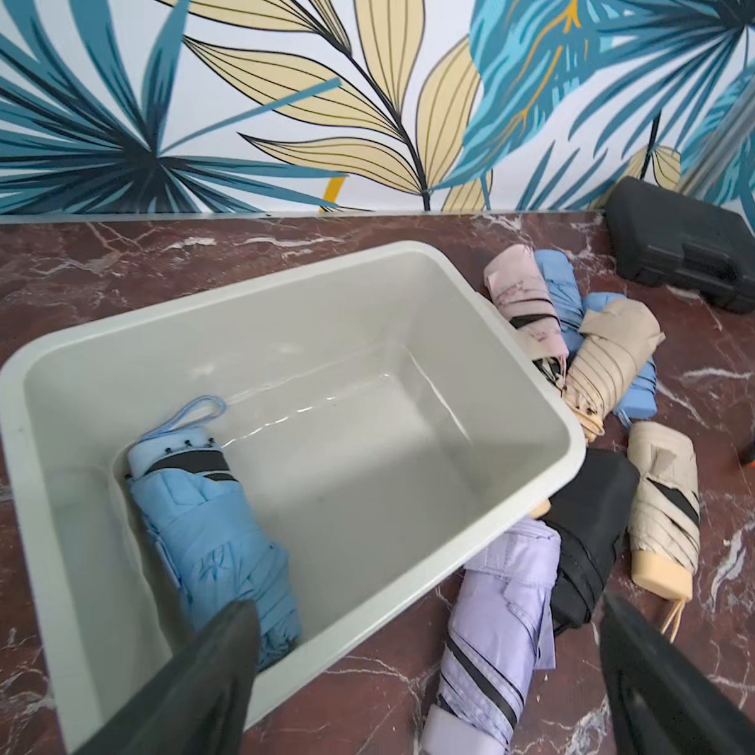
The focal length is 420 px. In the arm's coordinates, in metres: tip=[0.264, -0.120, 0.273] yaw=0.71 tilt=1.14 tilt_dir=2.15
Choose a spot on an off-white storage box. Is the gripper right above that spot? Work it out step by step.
Off-white storage box: at (345, 307)
Spot straight below the gripper: (326, 689)
Gap right in the picture ≈ -0.027 m (measured parallel to the ground, though from here the point appears right of the landing spot)
Gap up in the picture ≈ 0.230 m
Picture right, in the arm's axes = (cos(yaw), sin(yaw)) = (cos(0.71), sin(0.71)) = (0.758, 0.652)
Picture up, in the arm's axes = (-sin(yaw), cos(yaw)) = (-0.652, 0.758)
Move = gap right · picture right + gap up · picture up = -0.027 · (0.758, 0.652) + 0.230 · (-0.652, 0.758) = (-0.170, 0.157) m
New position = tip + move = (0.264, -0.120) + (-0.170, 0.157) = (0.094, 0.037) m
Distance to move = √((-0.170)² + 0.157²) = 0.231 m
Lined up (within 0.02 m)? 0.231 ≥ 0.02, so no
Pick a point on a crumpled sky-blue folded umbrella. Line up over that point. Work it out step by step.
Crumpled sky-blue folded umbrella: at (214, 543)
Spot straight below the gripper: (326, 689)
Gap right in the picture ≈ -0.087 m
Gap up in the picture ≈ 0.071 m
Picture right, in the arm's axes = (cos(yaw), sin(yaw)) = (cos(0.71), sin(0.71)) = (0.758, 0.652)
Picture up, in the arm's axes = (-sin(yaw), cos(yaw)) = (-0.652, 0.758)
Move = gap right · picture right + gap up · picture up = -0.087 · (0.758, 0.652) + 0.071 · (-0.652, 0.758) = (-0.112, -0.003) m
New position = tip + move = (0.264, -0.120) + (-0.112, -0.003) = (0.152, -0.123) m
Distance to move = √((-0.112)² + (-0.003)²) = 0.112 m
Lined up before the move (within 0.02 m)? 0.112 ≥ 0.02, so no
